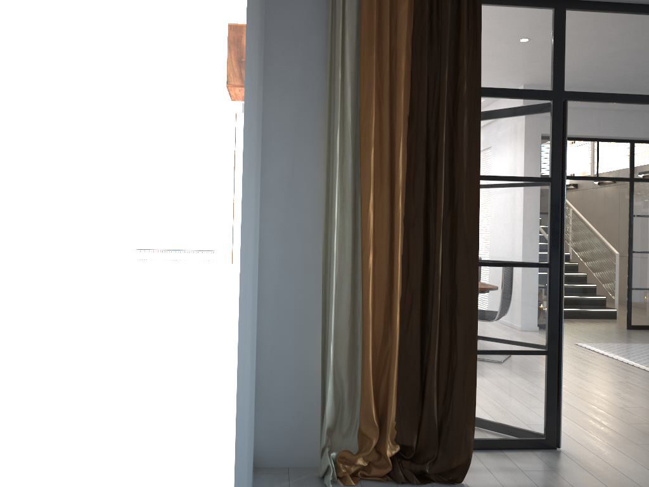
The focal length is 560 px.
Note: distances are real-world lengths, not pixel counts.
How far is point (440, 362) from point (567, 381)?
263 centimetres

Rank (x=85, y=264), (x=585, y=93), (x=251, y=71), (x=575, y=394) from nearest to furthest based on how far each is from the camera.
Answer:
(x=251, y=71), (x=585, y=93), (x=575, y=394), (x=85, y=264)

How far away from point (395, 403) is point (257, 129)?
5.24 ft

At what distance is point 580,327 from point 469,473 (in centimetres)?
585

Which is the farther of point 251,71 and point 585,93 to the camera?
point 585,93

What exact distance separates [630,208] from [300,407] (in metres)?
6.82

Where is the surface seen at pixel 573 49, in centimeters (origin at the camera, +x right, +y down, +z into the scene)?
(151, -109, 340)

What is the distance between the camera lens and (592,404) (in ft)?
14.1

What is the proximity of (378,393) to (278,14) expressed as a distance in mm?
2099

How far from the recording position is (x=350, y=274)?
2975 millimetres

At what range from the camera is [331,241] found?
9.82 feet

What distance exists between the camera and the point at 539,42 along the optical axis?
3.38 meters

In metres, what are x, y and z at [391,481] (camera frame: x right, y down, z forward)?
(0.34, 1.29, 2.87)

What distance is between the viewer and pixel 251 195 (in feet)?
6.68

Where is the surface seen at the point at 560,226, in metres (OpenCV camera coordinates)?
(1.42, -0.02, 3.37)

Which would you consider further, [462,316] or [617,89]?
[617,89]

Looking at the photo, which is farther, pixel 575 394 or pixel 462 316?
pixel 575 394

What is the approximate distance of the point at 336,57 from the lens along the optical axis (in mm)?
2979

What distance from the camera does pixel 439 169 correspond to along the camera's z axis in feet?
9.66

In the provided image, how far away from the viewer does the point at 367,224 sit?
2.93 metres

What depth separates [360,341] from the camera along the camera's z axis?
3.02m

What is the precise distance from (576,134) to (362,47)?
5.79 m

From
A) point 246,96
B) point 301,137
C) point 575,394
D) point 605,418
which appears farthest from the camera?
point 575,394
